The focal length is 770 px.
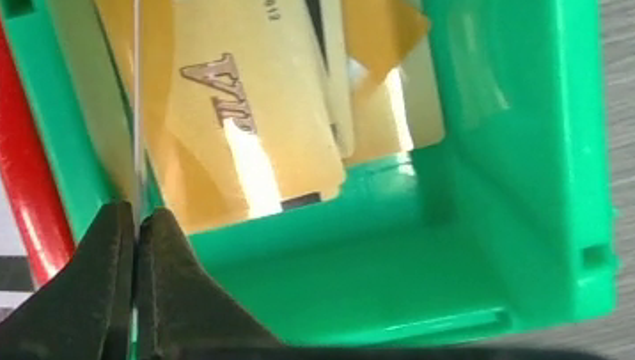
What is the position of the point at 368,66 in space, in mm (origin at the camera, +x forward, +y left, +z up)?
(238, -14, 34)

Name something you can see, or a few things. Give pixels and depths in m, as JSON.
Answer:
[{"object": "green bin", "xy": [568, 50], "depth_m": 0.172}, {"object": "gold credit cards", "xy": [240, 103], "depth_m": 0.228}]

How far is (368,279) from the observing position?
253 millimetres

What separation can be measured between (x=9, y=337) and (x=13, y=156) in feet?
0.286

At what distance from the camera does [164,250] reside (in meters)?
0.115

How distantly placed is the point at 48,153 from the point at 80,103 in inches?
0.51

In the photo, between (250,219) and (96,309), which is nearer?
(96,309)

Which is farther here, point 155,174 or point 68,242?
point 155,174

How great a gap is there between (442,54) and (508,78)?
41 mm

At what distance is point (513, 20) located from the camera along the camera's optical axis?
18.7 cm

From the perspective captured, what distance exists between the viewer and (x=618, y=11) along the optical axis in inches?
10.10

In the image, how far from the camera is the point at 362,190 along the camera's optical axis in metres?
0.263

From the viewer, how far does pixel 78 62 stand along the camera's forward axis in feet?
0.538

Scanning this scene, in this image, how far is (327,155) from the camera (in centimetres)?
23.8

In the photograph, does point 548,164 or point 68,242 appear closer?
point 68,242

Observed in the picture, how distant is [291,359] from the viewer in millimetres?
35

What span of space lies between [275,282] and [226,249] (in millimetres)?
20

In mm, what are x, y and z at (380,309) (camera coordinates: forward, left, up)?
(241, -17, -38)
